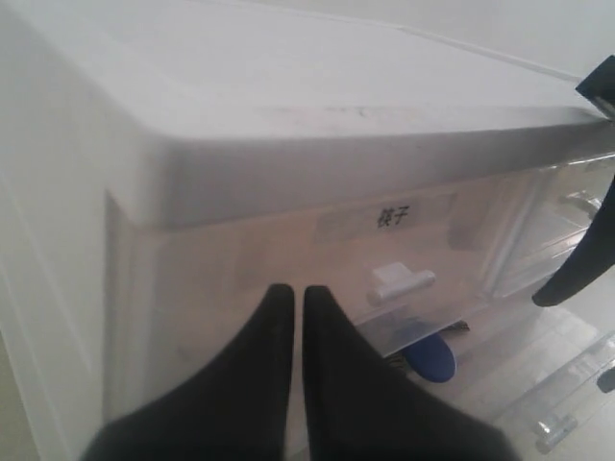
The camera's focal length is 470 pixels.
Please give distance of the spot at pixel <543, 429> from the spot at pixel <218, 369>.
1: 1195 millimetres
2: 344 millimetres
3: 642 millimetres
2
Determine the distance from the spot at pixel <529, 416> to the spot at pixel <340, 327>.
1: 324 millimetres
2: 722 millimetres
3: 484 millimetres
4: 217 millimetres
1
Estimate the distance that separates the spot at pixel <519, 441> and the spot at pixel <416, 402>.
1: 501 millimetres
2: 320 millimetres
2
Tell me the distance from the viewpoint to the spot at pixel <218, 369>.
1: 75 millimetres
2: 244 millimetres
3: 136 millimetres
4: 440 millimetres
1
